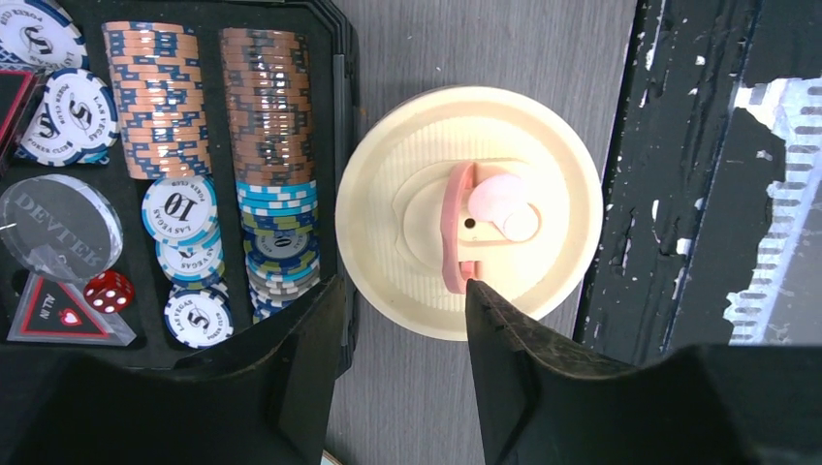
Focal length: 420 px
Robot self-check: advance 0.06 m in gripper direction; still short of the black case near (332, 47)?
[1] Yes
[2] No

1

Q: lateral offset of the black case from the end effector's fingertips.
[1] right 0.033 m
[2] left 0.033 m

2

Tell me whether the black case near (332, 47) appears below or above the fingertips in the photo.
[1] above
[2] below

1

